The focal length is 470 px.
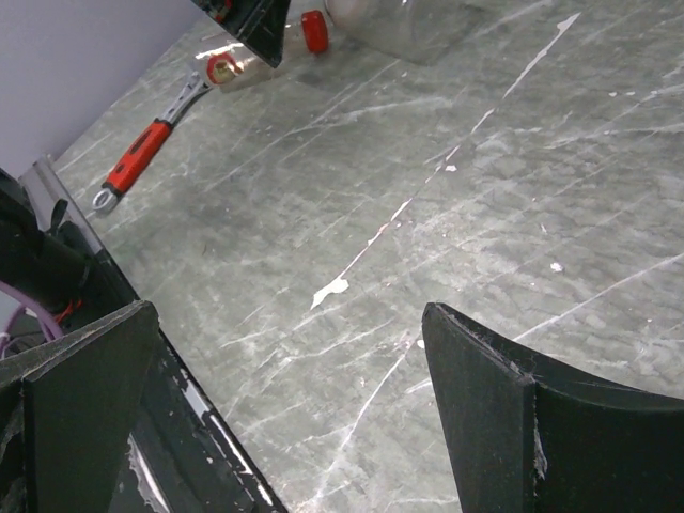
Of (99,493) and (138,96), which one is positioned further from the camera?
(138,96)

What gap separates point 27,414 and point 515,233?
11.76 inches

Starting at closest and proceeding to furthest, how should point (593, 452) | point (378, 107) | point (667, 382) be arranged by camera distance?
point (593, 452), point (667, 382), point (378, 107)

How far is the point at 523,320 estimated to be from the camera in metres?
0.289

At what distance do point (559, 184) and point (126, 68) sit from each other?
0.613 metres

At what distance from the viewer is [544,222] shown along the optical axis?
315 mm

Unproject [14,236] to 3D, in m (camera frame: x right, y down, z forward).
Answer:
(-0.276, -0.017, 0.368)

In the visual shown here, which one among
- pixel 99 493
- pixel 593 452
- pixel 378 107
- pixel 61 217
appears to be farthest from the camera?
pixel 61 217

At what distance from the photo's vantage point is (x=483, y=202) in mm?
340

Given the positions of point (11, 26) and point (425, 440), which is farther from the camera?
point (11, 26)

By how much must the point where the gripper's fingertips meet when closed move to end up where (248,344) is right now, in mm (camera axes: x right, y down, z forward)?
(-56, 50, 206)

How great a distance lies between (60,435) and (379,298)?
0.843ft

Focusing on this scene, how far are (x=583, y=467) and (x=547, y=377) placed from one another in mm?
22

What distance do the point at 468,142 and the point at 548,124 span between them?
0.057 meters

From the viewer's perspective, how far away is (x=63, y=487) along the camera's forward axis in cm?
9.0

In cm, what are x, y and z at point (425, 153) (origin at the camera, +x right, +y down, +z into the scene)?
(6.7, -8.4, 38.1)

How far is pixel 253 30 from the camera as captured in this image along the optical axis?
16.59 inches

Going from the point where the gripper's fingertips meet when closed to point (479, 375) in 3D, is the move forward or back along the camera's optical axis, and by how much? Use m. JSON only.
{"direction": "back", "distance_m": 0.045}

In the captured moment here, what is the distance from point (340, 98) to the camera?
457 millimetres

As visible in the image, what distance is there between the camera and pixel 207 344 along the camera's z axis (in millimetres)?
369

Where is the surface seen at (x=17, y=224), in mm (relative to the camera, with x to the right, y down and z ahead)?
(-274, -27, 369)

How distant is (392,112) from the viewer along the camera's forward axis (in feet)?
1.376

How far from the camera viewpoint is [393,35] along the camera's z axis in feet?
1.549

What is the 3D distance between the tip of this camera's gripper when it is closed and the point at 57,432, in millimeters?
74

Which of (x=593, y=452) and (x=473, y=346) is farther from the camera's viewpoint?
(x=473, y=346)

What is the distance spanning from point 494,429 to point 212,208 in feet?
1.299

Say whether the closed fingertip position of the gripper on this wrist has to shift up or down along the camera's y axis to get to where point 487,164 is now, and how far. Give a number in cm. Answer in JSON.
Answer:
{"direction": "up", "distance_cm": 8.7}
